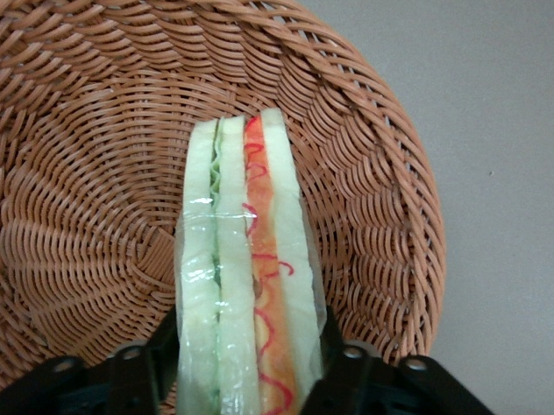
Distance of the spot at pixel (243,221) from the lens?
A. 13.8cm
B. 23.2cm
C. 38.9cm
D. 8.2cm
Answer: A.
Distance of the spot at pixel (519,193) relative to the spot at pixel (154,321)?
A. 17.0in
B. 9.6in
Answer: B.
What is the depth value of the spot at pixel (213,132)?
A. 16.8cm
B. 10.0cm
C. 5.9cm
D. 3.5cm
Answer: A.
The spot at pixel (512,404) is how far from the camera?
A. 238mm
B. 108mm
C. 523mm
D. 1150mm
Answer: A.
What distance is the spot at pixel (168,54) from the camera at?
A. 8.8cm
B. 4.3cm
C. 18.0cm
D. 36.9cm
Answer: C.
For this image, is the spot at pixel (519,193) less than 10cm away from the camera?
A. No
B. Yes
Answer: A.
